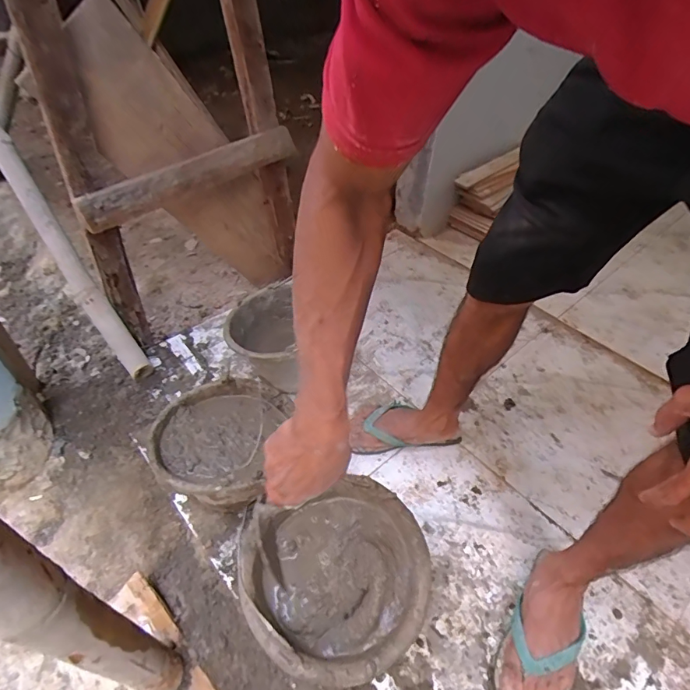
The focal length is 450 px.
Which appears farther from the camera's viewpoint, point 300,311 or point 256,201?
point 256,201

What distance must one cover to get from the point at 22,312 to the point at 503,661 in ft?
4.755

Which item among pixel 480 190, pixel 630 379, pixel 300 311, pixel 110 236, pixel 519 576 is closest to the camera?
pixel 300 311

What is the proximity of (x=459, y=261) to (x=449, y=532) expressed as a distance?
32.68 inches

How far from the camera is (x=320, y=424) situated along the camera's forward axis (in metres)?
0.420

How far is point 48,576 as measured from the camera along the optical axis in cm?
35.1

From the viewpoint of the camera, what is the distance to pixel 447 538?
77.5 cm

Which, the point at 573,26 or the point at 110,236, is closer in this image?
the point at 573,26

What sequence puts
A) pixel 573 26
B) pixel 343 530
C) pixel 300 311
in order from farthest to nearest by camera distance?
pixel 343 530, pixel 300 311, pixel 573 26

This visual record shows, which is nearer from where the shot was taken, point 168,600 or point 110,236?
point 168,600

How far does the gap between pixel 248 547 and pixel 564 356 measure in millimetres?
857

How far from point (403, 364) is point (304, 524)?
480 millimetres

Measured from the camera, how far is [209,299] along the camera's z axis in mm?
1306

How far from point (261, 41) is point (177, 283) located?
0.677 metres

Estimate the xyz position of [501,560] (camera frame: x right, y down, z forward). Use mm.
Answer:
(265, 364, 754)

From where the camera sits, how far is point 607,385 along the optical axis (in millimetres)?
1018

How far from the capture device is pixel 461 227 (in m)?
1.447

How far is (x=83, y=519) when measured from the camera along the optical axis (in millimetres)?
822

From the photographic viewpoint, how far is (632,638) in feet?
2.211

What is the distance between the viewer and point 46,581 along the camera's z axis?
0.346 metres

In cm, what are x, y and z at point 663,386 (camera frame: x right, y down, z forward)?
(73.3, 9.6, 102.5)

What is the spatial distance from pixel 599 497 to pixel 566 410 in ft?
0.652

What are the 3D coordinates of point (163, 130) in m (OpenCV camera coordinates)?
(-0.392, -0.462, 0.961)
